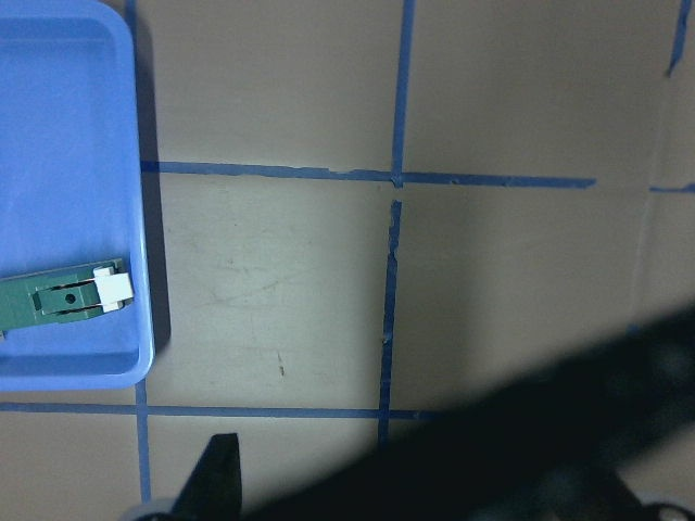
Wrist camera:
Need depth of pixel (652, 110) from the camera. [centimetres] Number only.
45.7
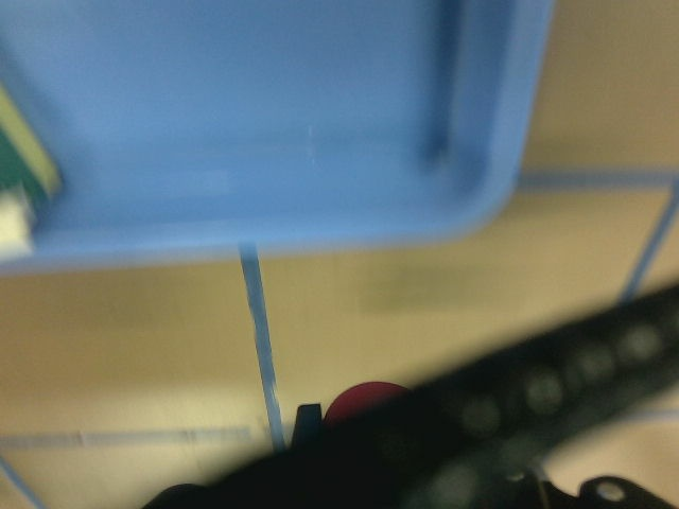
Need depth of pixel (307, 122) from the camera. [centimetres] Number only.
24.3
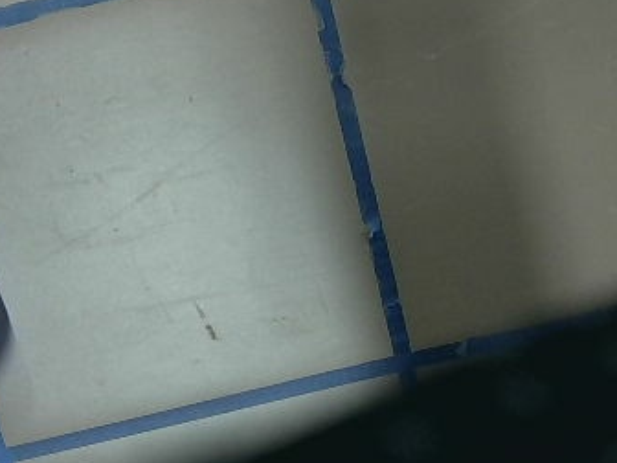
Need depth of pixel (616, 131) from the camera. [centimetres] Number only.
46.1
